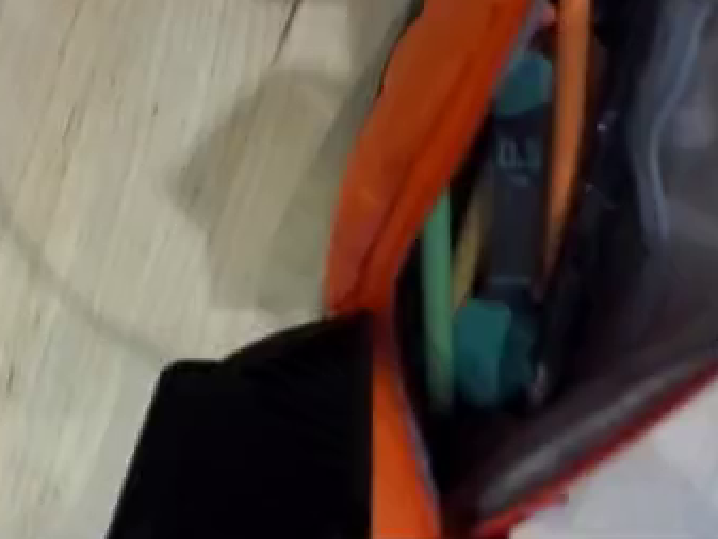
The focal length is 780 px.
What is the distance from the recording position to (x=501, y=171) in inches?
9.91

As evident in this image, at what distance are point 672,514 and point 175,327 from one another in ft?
0.736

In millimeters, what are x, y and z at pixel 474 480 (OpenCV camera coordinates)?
(35, 63, 231)

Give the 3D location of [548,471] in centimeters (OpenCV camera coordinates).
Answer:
(5.2, 5.6, 21.2)

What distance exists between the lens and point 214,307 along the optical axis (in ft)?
0.978

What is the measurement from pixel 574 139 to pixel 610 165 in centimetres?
1.4

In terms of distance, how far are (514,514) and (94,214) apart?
18.0cm

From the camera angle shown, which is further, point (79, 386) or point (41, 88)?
point (79, 386)

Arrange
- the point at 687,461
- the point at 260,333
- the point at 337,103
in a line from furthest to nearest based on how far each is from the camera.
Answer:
the point at 687,461
the point at 260,333
the point at 337,103

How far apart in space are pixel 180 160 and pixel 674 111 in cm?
16.7

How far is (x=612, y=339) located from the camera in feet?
0.781

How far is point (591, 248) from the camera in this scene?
0.817 ft

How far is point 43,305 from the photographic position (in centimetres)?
29.5

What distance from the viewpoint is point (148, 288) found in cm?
29.5

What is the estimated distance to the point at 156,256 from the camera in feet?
0.957

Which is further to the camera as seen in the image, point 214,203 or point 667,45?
point 214,203

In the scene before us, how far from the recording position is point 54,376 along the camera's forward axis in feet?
0.994

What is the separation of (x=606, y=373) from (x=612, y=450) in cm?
2.1

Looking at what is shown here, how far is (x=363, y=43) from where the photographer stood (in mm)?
274

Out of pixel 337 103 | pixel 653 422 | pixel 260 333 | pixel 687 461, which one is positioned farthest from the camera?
pixel 687 461

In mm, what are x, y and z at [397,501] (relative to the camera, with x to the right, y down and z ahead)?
(11, 67, 225)

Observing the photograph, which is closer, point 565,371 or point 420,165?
point 420,165

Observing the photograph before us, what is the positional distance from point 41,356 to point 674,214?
0.233 meters
